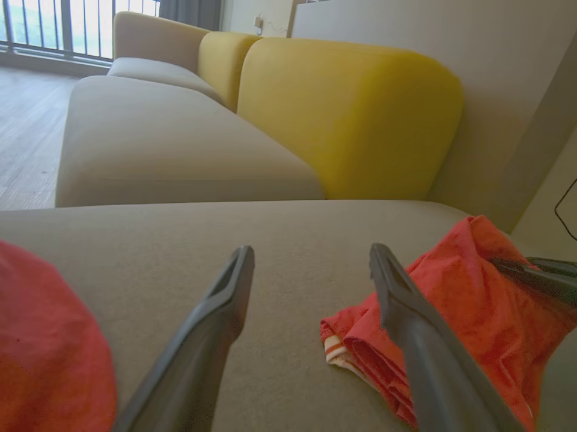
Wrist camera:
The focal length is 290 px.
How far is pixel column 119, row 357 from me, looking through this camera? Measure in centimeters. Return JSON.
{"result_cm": 19.4}

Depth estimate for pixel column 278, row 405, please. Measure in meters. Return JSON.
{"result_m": 0.186}

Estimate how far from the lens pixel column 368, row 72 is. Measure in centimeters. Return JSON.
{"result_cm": 72.7}

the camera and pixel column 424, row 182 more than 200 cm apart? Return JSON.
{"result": false}

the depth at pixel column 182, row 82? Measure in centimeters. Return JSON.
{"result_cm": 175.8}

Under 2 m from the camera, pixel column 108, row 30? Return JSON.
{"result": false}

